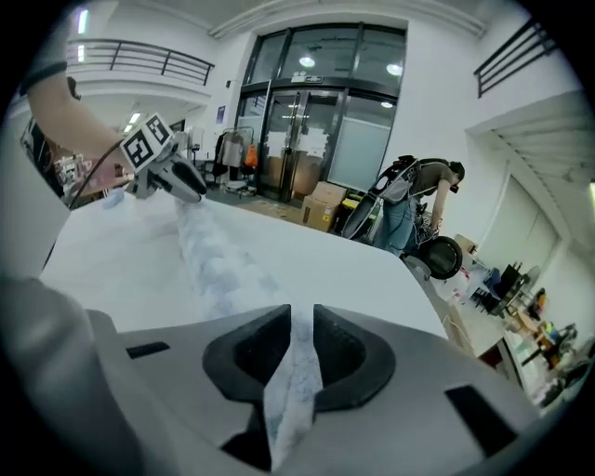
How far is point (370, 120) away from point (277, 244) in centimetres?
303.1

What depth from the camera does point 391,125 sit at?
1.837 meters

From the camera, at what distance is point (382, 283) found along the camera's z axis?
9.47 inches

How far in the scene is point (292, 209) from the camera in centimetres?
298.2

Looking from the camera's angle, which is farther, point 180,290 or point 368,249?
point 368,249

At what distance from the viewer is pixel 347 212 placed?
218.9cm

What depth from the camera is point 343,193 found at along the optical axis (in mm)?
2268

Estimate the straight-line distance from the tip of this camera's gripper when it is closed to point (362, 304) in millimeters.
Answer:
138

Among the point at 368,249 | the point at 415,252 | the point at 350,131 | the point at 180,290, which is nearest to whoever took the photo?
the point at 180,290

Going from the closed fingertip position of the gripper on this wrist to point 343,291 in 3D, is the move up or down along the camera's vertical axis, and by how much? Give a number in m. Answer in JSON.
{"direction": "down", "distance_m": 0.034}

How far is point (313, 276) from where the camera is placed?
22.5 centimetres

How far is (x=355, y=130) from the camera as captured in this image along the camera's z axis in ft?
7.060

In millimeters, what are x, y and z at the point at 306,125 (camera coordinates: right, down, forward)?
(130, -2256, 2430)

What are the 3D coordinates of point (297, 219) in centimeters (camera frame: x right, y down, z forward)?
(-5.3, -29.8, 252.5)

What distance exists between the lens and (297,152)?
2719mm

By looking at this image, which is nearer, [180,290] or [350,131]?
[180,290]

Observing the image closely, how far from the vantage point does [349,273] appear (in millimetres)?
250

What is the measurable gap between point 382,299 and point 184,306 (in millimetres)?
278

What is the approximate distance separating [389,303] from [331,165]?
2.848m

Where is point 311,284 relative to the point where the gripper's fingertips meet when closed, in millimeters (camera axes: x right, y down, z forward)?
(25, 21, 100)

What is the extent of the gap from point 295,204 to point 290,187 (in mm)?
415

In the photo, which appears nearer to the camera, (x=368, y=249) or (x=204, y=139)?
(x=368, y=249)

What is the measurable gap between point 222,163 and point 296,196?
76.37 inches

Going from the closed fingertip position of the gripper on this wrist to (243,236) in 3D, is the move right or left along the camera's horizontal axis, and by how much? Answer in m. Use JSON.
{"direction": "left", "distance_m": 0.116}

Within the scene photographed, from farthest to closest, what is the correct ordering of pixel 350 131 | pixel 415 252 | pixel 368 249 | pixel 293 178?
pixel 293 178
pixel 350 131
pixel 415 252
pixel 368 249

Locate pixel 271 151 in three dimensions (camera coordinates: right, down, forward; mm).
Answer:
(-647, -1970, 2916)

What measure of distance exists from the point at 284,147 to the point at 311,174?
89.4 centimetres
